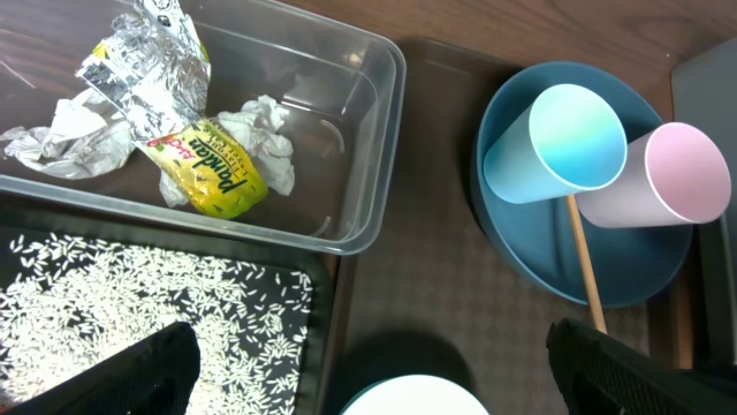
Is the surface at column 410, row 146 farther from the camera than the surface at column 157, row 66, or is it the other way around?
the surface at column 410, row 146
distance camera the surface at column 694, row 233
365 mm
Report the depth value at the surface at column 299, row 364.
259 mm
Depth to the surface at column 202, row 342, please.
246 mm
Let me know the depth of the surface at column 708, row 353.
340 mm
